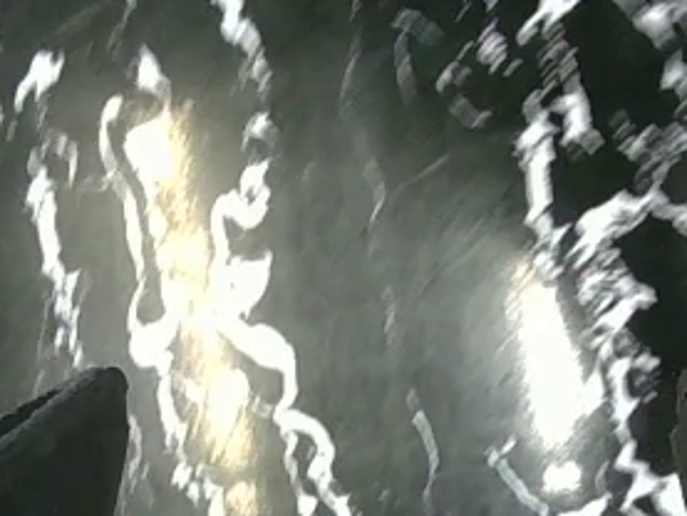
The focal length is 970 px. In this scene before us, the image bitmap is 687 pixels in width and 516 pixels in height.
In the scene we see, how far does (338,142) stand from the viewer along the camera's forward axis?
35.7cm

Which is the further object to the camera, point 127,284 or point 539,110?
point 127,284

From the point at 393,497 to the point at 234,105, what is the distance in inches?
6.59

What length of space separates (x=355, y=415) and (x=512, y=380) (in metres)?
0.064

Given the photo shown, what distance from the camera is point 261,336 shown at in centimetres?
38.3

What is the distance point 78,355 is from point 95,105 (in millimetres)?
102

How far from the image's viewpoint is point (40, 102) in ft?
1.224

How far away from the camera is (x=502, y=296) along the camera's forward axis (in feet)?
1.188

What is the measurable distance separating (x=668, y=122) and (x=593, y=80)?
0.030 metres

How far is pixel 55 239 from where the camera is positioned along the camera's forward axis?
387mm

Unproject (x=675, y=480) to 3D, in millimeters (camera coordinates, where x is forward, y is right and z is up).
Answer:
(370, 130, -87)

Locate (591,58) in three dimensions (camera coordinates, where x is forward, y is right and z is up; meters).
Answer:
(0.334, 0.086, 0.069)

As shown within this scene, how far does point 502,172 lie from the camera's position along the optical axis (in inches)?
13.77

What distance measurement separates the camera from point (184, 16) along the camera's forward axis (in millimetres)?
355

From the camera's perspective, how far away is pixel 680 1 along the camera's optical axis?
1.061ft

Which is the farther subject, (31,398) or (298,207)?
(31,398)

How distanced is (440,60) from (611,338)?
0.397 feet

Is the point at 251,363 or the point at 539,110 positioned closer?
the point at 539,110

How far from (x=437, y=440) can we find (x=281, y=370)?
0.068m

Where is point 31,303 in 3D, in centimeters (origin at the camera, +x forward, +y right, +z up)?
(39.7, -12.5, -1.8)

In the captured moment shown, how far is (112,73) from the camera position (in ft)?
1.198
